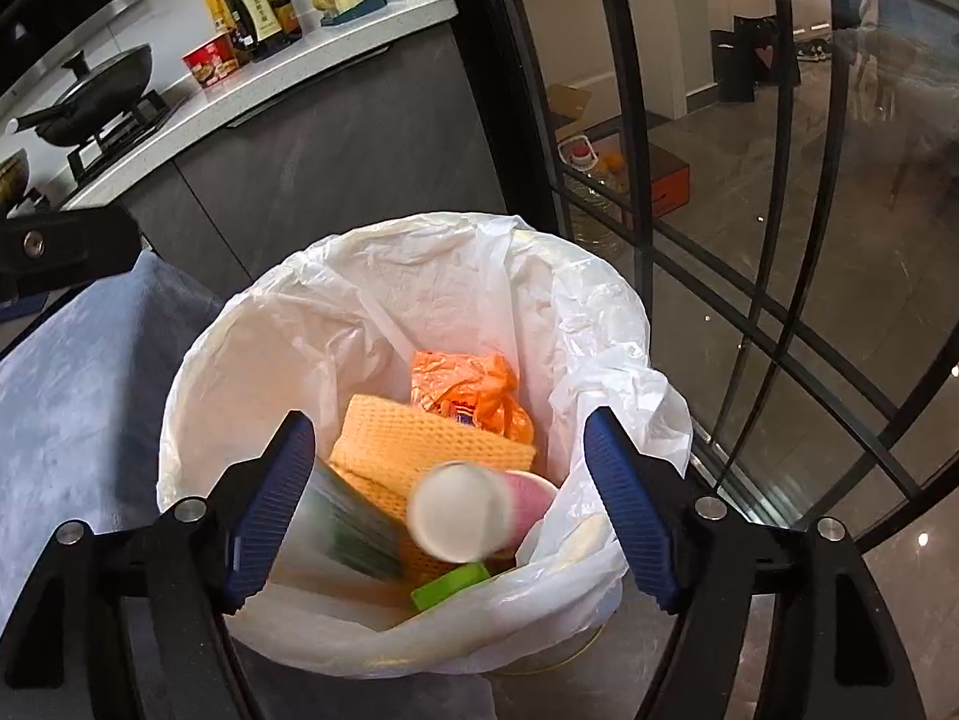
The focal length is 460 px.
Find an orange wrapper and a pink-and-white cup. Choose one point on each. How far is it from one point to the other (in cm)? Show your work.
Orange wrapper: at (468, 386), depth ~ 32.7 cm
Pink-and-white cup: at (458, 509), depth ~ 19.5 cm
Difference across the image ~ 3.6 cm
Depth difference = 32.7 - 19.5 = 13.2 cm
Total distance = sqrt(difference across the image**2 + depth difference**2) = sqrt(3.6**2 + 13.2**2) = 13.7 cm
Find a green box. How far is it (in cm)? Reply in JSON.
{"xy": [446, 585], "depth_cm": 18.4}
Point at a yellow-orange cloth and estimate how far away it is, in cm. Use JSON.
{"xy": [416, 439], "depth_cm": 30.4}
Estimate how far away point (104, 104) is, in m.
0.657
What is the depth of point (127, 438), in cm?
23.8
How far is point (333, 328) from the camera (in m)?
0.312
